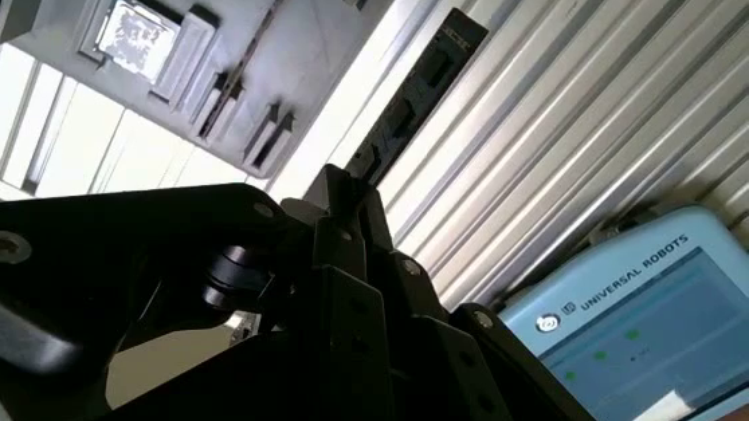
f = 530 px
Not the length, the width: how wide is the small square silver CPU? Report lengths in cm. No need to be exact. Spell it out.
four centimetres
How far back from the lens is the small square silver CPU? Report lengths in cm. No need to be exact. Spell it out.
twenty-nine centimetres
